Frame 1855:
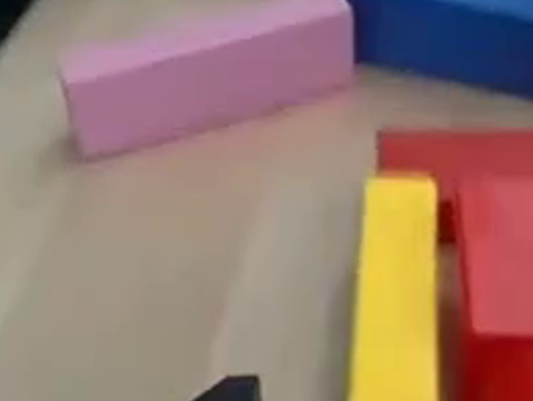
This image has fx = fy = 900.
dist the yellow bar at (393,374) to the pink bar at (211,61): 10.7 cm.
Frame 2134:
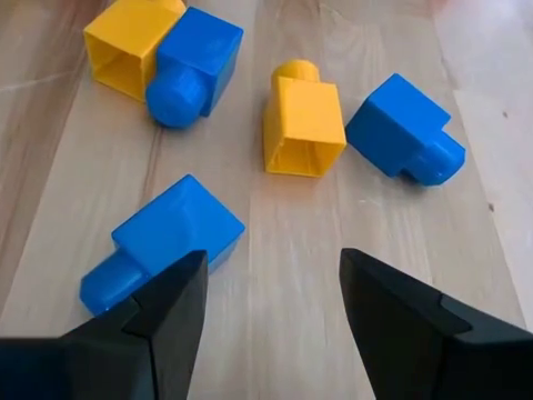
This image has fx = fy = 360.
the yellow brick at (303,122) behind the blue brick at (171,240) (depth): 4.1 cm.
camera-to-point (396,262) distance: 18.2 cm.
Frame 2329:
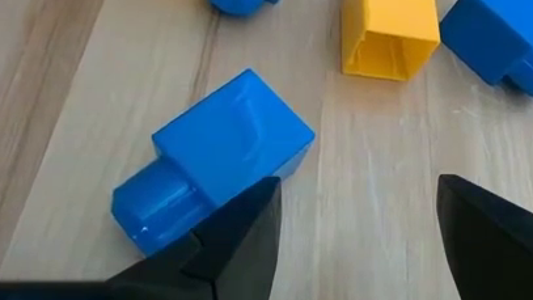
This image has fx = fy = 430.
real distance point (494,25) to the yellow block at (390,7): 4.9 cm.
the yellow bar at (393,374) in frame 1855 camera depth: 13.8 cm.
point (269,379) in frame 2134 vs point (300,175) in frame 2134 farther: Point (300,175) in frame 2134.
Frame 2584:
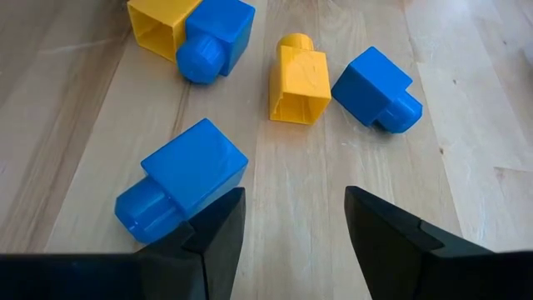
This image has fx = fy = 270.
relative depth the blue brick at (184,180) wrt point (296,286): -2.0 cm.
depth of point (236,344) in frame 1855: 17.7 cm.
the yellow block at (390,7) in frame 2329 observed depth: 15.5 cm.
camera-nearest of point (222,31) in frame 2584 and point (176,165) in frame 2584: Point (176,165) in frame 2584.
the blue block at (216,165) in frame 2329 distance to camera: 12.5 cm.
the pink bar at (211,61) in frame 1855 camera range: 22.1 cm.
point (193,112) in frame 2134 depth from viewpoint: 17.1 cm.
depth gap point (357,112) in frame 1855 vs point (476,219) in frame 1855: 7.3 cm.
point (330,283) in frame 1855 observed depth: 18.8 cm.
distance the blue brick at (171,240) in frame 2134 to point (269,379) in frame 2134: 6.7 cm.
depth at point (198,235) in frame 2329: 7.7 cm.
